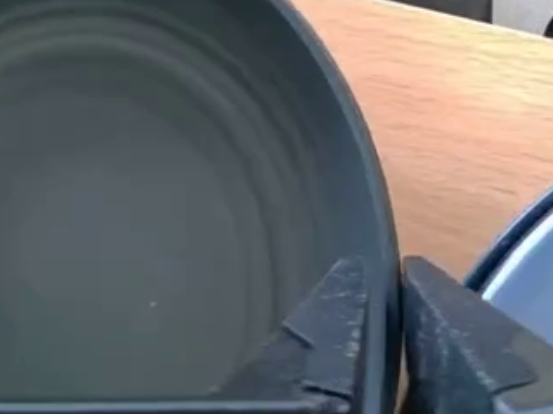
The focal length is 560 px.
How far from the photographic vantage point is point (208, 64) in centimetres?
14.2

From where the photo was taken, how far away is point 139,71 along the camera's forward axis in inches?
5.95

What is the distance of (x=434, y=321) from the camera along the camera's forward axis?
0.259 feet

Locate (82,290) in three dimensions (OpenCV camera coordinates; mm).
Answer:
(-51, 22, 155)

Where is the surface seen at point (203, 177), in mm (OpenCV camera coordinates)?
(-18, -8, 148)

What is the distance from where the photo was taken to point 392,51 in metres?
0.155

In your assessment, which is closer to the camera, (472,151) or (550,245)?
(550,245)

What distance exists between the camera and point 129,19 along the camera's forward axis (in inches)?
5.81

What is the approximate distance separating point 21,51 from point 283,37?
76 millimetres

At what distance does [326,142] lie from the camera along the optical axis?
12.7 centimetres

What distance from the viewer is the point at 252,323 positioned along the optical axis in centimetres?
14.1

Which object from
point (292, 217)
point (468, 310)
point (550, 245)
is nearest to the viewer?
point (468, 310)

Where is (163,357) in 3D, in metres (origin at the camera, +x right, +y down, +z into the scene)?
(-0.028, 0.038, 0.147)

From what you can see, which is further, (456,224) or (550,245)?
(456,224)

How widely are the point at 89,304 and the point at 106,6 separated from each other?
7.8 cm

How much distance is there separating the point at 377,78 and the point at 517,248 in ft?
0.234

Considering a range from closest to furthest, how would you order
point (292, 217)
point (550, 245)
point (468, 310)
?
point (468, 310)
point (550, 245)
point (292, 217)

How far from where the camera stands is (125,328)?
0.496ft

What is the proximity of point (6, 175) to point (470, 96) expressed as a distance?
0.427 feet

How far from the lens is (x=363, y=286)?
0.089m

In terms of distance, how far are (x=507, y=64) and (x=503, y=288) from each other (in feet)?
0.248

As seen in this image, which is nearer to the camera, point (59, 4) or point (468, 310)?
point (468, 310)
